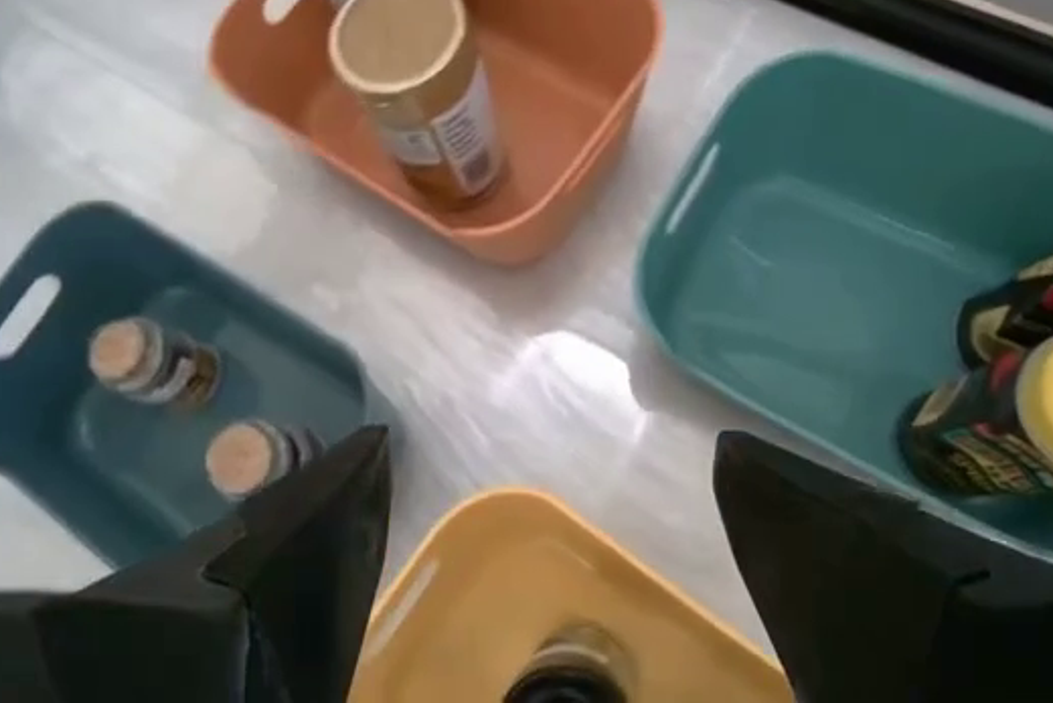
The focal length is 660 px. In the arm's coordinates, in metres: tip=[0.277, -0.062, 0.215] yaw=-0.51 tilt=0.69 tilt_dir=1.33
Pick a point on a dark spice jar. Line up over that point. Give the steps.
Dark spice jar: at (1021, 430)
Going straight down, the gripper lands at: (615, 516)
Gap right in the picture: about 0.133 m
Gap up in the picture: about 0.020 m
Picture right, in the arm's axes = (cos(yaw), sin(yaw)) = (cos(-0.51), sin(-0.51)) = (0.873, -0.488)
Picture up, in the arm's axes = (-sin(yaw), cos(yaw)) = (0.488, 0.873)
Move = gap right * picture right + gap up * picture up = 0.133 * (0.873, -0.488) + 0.020 * (0.488, 0.873) = (0.126, -0.047) m
New position = tip + move = (0.277, -0.062) + (0.126, -0.047) = (0.403, -0.109) m
Distance to move = sqrt(0.126^2 + (-0.047)^2) = 0.134 m
Lined up to begin with (within 0.02 m)? 0.134 >= 0.02, so no
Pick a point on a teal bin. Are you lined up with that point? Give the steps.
Teal bin: at (881, 187)
Going straight down, the gripper lands at: (615, 516)
Gap right in the picture: about 0.134 m
Gap up in the picture: about 0.148 m
Picture right, in the arm's axes = (cos(yaw), sin(yaw)) = (cos(-0.51), sin(-0.51)) = (0.873, -0.488)
Picture up, in the arm's axes = (-sin(yaw), cos(yaw)) = (0.488, 0.873)
Move = gap right * picture right + gap up * picture up = 0.134 * (0.873, -0.488) + 0.148 * (0.488, 0.873) = (0.189, 0.064) m
New position = tip + move = (0.277, -0.062) + (0.189, 0.064) = (0.466, 0.002) m
Distance to move = sqrt(0.189^2 + 0.064^2) = 0.200 m
Lined up (within 0.02 m)? 0.200 >= 0.02, so no
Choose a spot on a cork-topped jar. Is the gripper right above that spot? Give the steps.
Cork-topped jar: at (403, 51)
Going straight down, the gripper lands at: (615, 516)
Gap right in the picture: about -0.071 m
Gap up in the picture: about 0.182 m
Picture right, in the arm's axes = (cos(yaw), sin(yaw)) = (cos(-0.51), sin(-0.51)) = (0.873, -0.488)
Picture up, in the arm's axes = (-sin(yaw), cos(yaw)) = (0.488, 0.873)
Move = gap right * picture right + gap up * picture up = -0.071 * (0.873, -0.488) + 0.182 * (0.488, 0.873) = (0.027, 0.194) m
New position = tip + move = (0.277, -0.062) + (0.027, 0.194) = (0.304, 0.132) m
Distance to move = sqrt(0.027^2 + 0.194^2) = 0.196 m
Lined up (within 0.02 m)? 0.196 >= 0.02, so no
